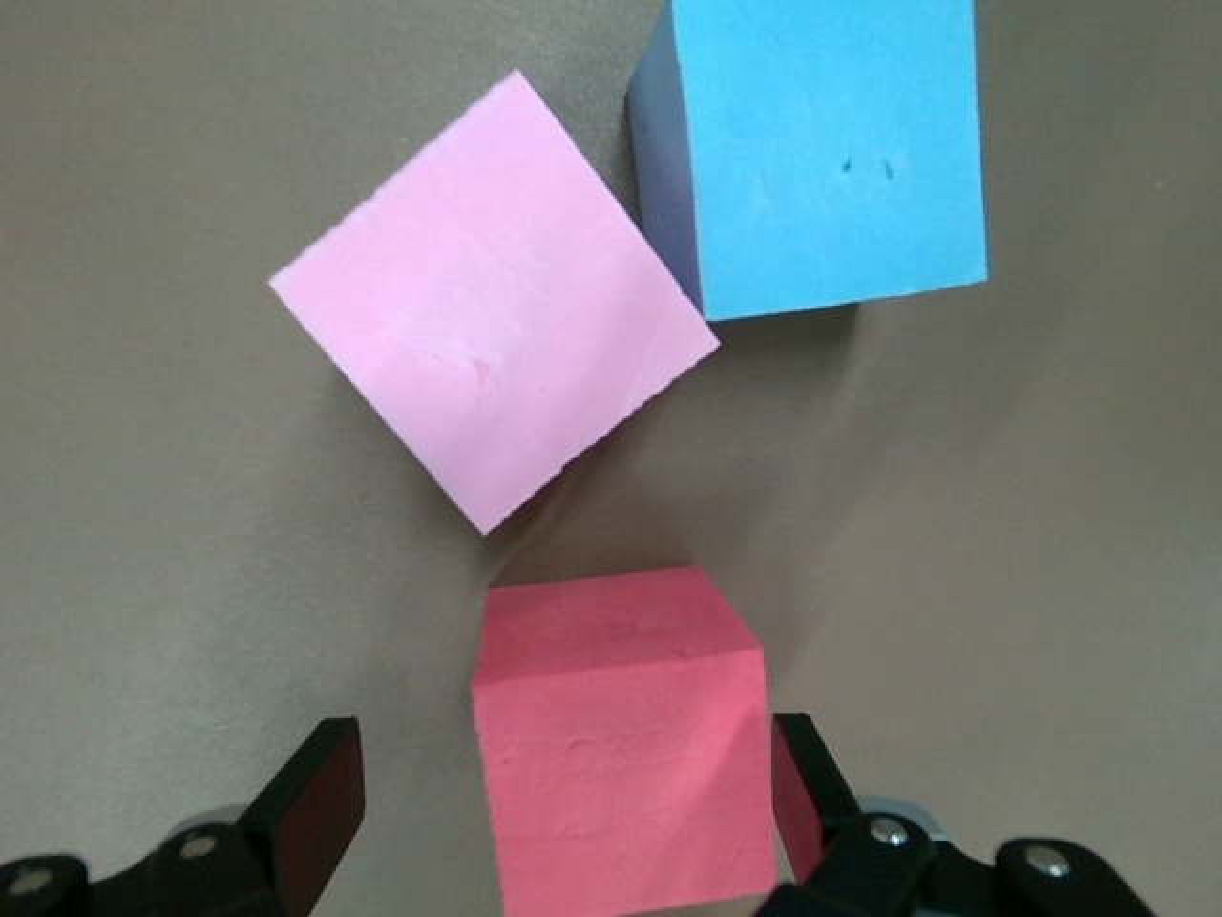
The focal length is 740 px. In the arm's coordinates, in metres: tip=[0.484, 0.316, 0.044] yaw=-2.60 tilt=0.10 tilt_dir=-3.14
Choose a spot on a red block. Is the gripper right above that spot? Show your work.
Red block: at (621, 738)
Where the gripper would land: (566, 730)
Error right in the image ≈ 0.010 m
Error up in the image ≈ 0.002 m
Image right, in the arm's axes = (cos(yaw), sin(yaw)) = (cos(-2.60), sin(-2.60)) = (-0.857, -0.516)
Image up, in the arm's axes = (-sin(yaw), cos(yaw)) = (0.516, -0.857)
Move = error right × image right + error up × image up = 0.010 × (-0.857, -0.516) + 0.002 × (0.516, -0.857) = (-0.008, -0.007) m
Target = tip + move = (0.484, 0.316) + (-0.008, -0.007) = (0.476, 0.309) m
Distance to move = √((-0.008)² + (-0.007)²) = 0.011 m
Lined up (within 0.02 m)? 0.011 < 0.02, so yes
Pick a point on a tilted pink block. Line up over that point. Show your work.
Tilted pink block: at (493, 321)
Where the gripper would land: (566, 730)
Error right in the image ≈ -0.012 m
Error up in the image ≈ 0.089 m
Image right, in the arm's axes = (cos(yaw), sin(yaw)) = (cos(-2.60), sin(-2.60)) = (-0.857, -0.516)
Image up, in the arm's axes = (-sin(yaw), cos(yaw)) = (0.516, -0.857)
Move = error right × image right + error up × image up = -0.012 × (-0.857, -0.516) + 0.089 × (0.516, -0.857) = (0.056, -0.070) m
Target = tip + move = (0.484, 0.316) + (0.056, -0.070) = (0.540, 0.246) m
Distance to move = √(0.056² + (-0.070)²) = 0.090 m
Lined up already (within 0.02 m)? 0.090 ≥ 0.02, so no
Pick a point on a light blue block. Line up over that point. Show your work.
Light blue block: at (810, 153)
Where the gripper would land: (566, 730)
Error right in the image ≈ 0.048 m
Error up in the image ≈ 0.119 m
Image right, in the arm's axes = (cos(yaw), sin(yaw)) = (cos(-2.60), sin(-2.60)) = (-0.857, -0.516)
Image up, in the arm's axes = (-sin(yaw), cos(yaw)) = (0.516, -0.857)
Move = error right × image right + error up × image up = 0.048 × (-0.857, -0.516) + 0.119 × (0.516, -0.857) = (0.020, -0.127) m
Target = tip + move = (0.484, 0.316) + (0.020, -0.127) = (0.504, 0.189) m
Distance to move = √(0.020² + (-0.127)²) = 0.129 m
Lined up already (within 0.02 m)? 0.129 ≥ 0.02, so no
